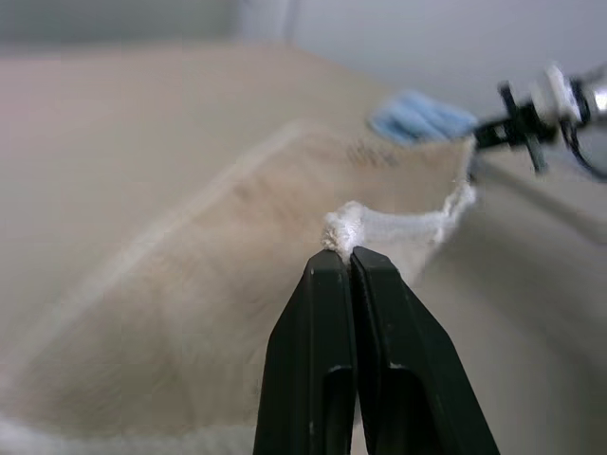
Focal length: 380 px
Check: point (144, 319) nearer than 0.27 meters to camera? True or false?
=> true
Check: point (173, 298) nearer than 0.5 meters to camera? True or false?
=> true
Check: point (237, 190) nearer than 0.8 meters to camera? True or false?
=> true
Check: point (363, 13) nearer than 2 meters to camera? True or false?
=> true
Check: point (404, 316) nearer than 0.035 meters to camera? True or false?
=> false
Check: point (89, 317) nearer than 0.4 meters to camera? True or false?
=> true
